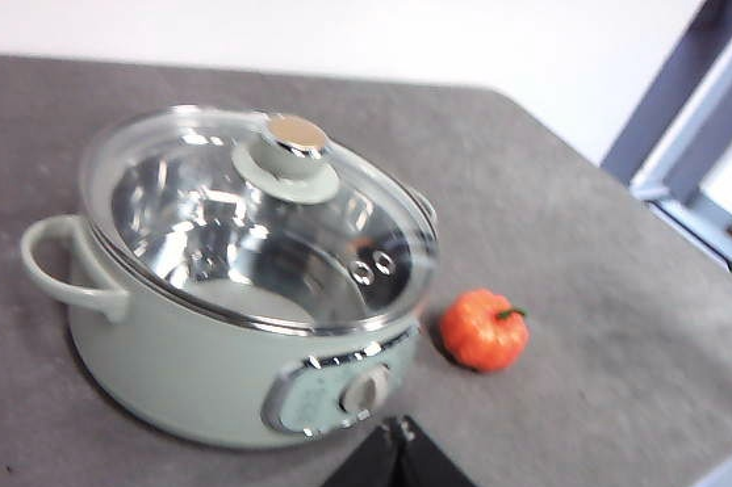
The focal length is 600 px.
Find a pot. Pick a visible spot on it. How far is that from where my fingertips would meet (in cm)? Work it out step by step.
Where the fingertips would meet: pixel (396, 436), depth ≈ 13.3 cm
Pot: pixel (205, 356), depth ≈ 33.7 cm
Forward = object depth − fingertip depth = 33.7 − 13.3 = 20.4 cm
Right of the fingertips ≈ -10.8 cm
Down from the fingertips ≈ -0.4 cm
Straight-line distance = √(forward² + right² + down²) = √(20.4² + (-10.8)² + (-0.4)²) = 23.1 cm
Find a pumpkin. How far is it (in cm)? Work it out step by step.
Location: (486, 332)
Edges: (449, 304), (516, 360)
Size in the image = √((516 − 449)² + (360 − 304)²) = 87 px
Actual size ≈ 8.2 cm
Depth = focal length × actual size / size in the image = 600 × 8.2 / 87 = 56.6 cm
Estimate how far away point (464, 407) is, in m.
0.530
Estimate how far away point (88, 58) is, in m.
0.738
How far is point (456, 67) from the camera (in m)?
1.165
